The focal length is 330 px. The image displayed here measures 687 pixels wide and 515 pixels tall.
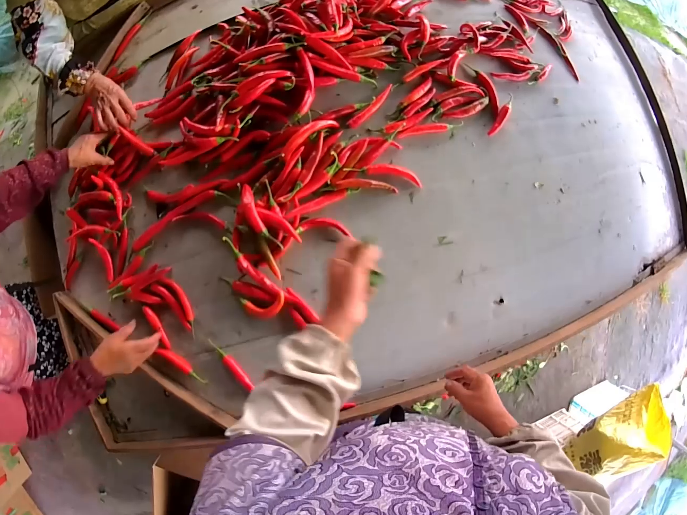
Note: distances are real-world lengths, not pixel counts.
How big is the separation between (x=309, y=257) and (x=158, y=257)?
0.321 m

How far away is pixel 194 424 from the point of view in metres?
0.600

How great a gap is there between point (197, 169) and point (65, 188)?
16.39 inches

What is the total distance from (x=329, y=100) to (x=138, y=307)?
611mm

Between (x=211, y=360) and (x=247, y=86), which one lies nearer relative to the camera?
(x=247, y=86)

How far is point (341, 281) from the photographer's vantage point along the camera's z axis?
460 millimetres

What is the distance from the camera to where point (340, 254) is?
0.477 m

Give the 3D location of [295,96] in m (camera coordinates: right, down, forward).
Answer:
(-0.089, -0.320, 0.586)

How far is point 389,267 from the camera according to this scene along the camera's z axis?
0.633 meters

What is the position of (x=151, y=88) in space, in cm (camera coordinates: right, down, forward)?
(-46.0, -42.8, 62.2)

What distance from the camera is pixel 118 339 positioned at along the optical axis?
49.8 cm

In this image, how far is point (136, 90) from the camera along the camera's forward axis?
62.1 cm

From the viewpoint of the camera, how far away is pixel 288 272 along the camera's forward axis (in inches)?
24.94

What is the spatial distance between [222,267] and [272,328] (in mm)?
159

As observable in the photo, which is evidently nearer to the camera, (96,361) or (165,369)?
(96,361)

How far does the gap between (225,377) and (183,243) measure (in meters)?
0.295

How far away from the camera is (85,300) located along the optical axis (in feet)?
2.003

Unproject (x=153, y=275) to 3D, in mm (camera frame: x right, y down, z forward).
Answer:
(-396, 36, 599)

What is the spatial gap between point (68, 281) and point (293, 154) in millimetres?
651

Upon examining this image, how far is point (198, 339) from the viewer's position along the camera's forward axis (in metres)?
0.614

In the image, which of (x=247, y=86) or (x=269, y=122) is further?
(x=269, y=122)
